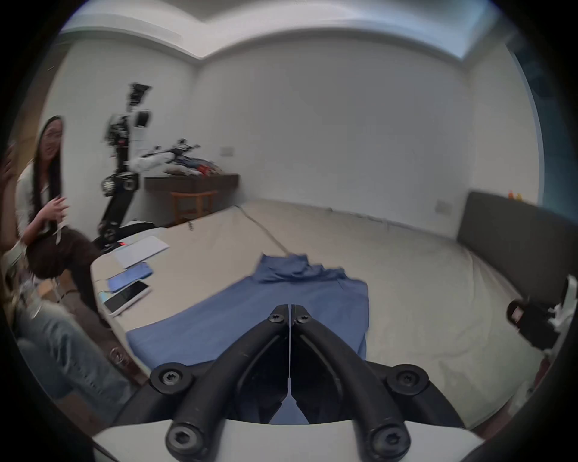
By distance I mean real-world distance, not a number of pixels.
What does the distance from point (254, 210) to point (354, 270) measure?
866 mm

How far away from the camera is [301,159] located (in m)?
1.433

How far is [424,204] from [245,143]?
1779mm

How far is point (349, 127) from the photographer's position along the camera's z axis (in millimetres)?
1216

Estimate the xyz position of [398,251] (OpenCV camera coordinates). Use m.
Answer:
(0.555, 0.102, 0.757)

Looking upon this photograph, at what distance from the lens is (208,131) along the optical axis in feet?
5.337

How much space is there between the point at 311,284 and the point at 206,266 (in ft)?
1.090

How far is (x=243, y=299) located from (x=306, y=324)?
35.5 centimetres

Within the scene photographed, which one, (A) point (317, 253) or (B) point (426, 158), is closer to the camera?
(A) point (317, 253)

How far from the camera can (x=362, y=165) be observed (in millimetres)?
1285

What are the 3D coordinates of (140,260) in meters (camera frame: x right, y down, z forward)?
(-0.526, 0.102, 0.453)

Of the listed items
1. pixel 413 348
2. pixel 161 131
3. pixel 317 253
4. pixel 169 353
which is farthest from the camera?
pixel 161 131

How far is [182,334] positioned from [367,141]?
1.597 m

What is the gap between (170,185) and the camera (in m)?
1.258

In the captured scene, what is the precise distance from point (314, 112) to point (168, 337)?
1.686 m

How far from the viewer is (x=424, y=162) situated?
1.079 m

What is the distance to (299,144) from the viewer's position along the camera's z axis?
4.583 ft

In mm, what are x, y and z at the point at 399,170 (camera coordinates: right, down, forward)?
(923, -516, 1181)

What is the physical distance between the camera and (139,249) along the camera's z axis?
0.505m

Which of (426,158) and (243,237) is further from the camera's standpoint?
(426,158)

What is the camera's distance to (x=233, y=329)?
0.302 meters

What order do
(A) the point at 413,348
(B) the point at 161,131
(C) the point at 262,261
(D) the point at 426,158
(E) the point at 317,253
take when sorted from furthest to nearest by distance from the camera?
(B) the point at 161,131
(D) the point at 426,158
(E) the point at 317,253
(C) the point at 262,261
(A) the point at 413,348
